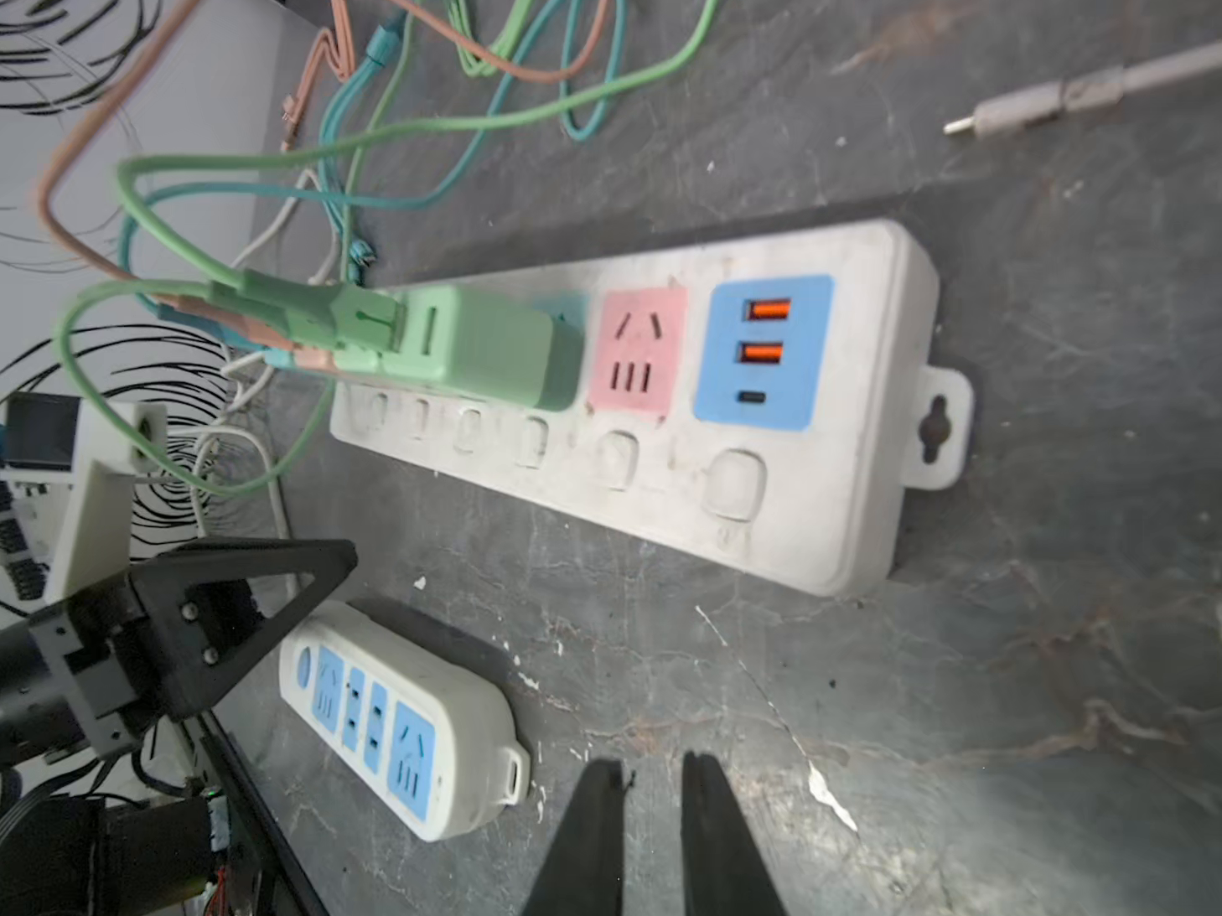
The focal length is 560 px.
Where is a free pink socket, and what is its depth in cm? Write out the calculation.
Pixel: (640, 353)
Edge pixels: (628, 411), (647, 289)
Apparent span = sqrt((647 - 628)^2 + (411 - 289)^2) = 123 px
Actual span: about 3.4 cm
Distance from the camera = focal length * actual span / apparent span = 560 * 3.4 / 123 = 15.5 cm
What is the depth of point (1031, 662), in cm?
11.9
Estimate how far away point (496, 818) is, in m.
0.23
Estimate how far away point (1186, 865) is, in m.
0.10
